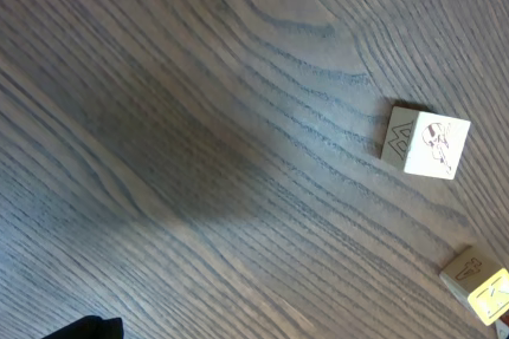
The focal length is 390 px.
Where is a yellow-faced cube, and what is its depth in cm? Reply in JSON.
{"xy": [477, 279], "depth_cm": 22.8}
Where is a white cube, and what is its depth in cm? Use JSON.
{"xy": [424, 143], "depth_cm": 18.7}
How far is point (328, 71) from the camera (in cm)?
19.6
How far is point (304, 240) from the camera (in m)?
0.223
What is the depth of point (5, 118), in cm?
17.0
